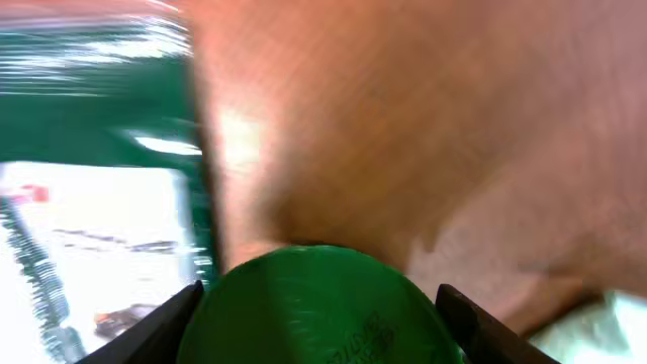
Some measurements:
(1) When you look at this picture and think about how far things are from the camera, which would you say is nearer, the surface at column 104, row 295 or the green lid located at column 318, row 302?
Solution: the green lid located at column 318, row 302
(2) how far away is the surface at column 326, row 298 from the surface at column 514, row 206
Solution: around 6.3 cm
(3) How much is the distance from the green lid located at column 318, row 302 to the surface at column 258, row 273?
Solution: around 1.7 cm
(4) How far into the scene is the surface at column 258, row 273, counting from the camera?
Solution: around 8.3 cm
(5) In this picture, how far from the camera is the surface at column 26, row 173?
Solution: around 11.0 cm
